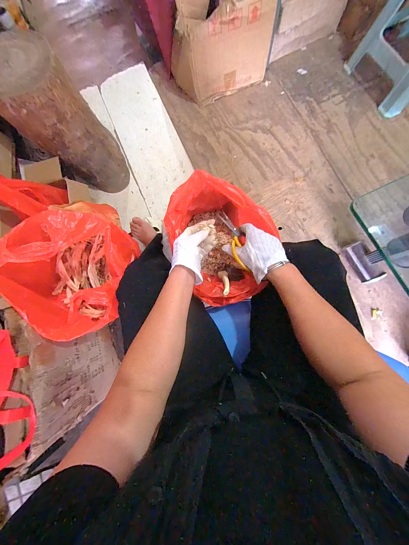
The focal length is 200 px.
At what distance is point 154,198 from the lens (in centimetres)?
92.9

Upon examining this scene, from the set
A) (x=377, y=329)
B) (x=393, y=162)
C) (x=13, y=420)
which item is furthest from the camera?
(x=393, y=162)

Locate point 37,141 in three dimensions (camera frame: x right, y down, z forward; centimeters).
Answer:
(-59.0, -46.5, 70.4)

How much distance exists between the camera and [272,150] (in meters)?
0.938

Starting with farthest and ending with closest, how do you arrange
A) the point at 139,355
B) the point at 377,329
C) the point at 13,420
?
the point at 377,329 → the point at 13,420 → the point at 139,355

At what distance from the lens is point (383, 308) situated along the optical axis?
0.787 metres

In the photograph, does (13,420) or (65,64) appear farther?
(65,64)

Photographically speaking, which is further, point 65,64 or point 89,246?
point 65,64

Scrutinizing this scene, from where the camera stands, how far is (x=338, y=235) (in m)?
0.853

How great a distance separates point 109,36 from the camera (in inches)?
53.18

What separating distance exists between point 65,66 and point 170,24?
85.3cm

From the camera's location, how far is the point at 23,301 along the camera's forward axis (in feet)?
1.552

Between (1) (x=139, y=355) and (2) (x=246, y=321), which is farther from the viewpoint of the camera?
(2) (x=246, y=321)

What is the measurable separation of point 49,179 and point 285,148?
1029 mm

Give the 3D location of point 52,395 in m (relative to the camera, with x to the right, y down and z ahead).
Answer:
(-0.383, 0.310, 0.502)

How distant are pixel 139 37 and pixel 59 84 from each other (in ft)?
2.734

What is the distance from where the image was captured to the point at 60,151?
0.742m

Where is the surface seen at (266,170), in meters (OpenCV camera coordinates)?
(0.290, -0.476, 0.930)

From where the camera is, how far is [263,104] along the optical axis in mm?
964

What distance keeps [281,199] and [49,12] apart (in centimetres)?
207.9

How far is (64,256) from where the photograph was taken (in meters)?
0.566

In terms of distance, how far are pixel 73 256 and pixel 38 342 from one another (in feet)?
0.773

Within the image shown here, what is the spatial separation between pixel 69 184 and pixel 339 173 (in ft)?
3.752
